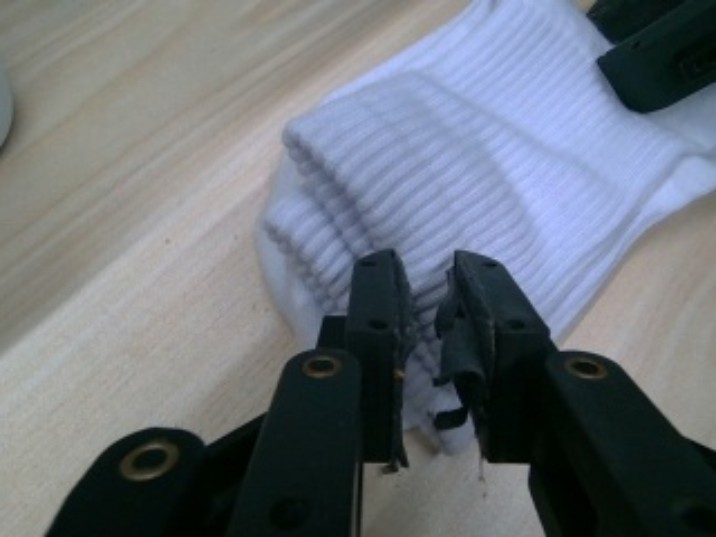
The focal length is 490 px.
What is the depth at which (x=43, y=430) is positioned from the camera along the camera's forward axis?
115mm

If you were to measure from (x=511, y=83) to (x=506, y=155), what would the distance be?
0.033 metres

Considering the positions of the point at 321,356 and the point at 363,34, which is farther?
the point at 363,34

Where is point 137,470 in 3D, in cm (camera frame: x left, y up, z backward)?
(2.5, -2.3, -5.6)

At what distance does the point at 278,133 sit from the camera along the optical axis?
5.86 inches

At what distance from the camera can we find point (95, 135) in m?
0.143

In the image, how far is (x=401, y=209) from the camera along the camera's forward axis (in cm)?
10.3

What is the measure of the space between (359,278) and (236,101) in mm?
92

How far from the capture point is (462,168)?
0.363ft

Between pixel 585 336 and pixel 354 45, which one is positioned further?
pixel 354 45

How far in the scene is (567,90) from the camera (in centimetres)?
14.3

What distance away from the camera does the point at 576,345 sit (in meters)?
0.132

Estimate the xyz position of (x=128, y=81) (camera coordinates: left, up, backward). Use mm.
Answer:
(69, 57, -151)

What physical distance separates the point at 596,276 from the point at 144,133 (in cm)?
13.3

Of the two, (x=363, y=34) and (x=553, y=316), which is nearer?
(x=553, y=316)

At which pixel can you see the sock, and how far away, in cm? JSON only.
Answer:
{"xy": [513, 157], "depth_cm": 12.5}

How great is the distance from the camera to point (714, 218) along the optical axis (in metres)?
0.153

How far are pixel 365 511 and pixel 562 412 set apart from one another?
71 mm
